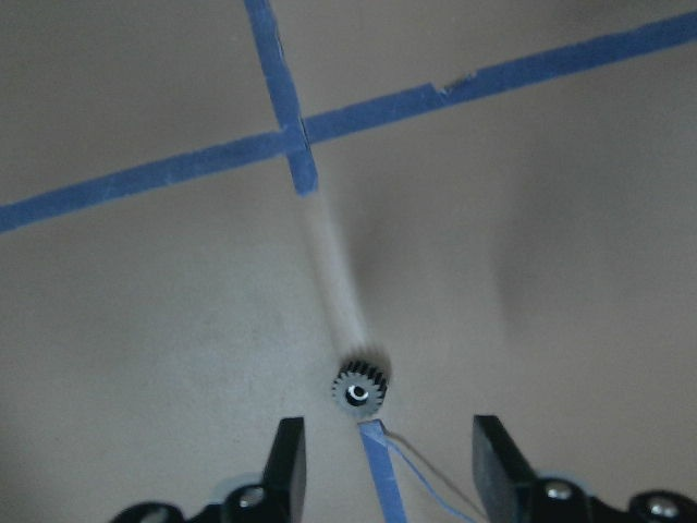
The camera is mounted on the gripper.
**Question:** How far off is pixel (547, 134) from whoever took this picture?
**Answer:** 190 mm

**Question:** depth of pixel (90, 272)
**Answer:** 210 mm

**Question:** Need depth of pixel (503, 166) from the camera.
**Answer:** 194 mm

